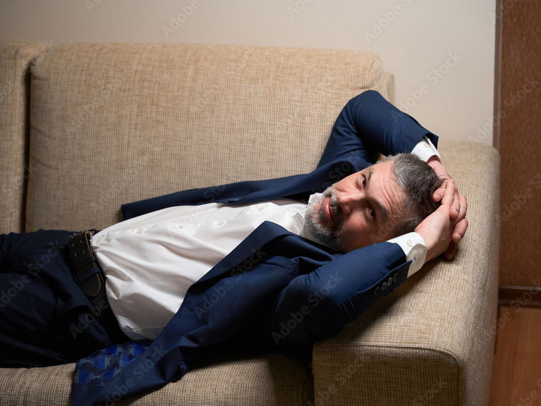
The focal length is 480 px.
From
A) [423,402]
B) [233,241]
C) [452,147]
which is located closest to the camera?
[423,402]

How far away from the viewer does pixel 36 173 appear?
64.4 inches

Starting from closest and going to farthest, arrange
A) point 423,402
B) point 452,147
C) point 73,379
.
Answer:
1. point 423,402
2. point 73,379
3. point 452,147

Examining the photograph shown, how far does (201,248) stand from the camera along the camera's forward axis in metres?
1.26

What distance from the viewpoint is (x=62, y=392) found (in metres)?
1.07

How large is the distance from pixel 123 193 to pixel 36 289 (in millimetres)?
432

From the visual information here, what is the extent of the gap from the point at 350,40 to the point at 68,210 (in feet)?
3.88

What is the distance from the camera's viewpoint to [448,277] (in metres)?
1.08

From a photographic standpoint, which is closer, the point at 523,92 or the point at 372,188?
the point at 372,188

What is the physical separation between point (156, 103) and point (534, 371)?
160cm

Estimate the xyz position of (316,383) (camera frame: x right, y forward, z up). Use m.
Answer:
(0.09, 0.97, -0.37)

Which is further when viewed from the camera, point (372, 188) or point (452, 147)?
point (452, 147)

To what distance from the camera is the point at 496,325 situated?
1751 mm

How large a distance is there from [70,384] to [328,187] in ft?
2.74

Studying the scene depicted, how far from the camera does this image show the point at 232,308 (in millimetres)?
1083

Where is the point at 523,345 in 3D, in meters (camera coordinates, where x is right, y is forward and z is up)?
(0.96, 1.83, -0.54)

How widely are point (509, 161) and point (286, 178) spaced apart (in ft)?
3.21

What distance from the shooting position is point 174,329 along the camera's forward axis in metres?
1.12

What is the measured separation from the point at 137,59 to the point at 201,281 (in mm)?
879

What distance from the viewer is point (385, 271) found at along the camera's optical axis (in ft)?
3.18

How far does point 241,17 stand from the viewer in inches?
72.3

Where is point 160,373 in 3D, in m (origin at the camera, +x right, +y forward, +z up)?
(-0.25, 1.06, -0.38)
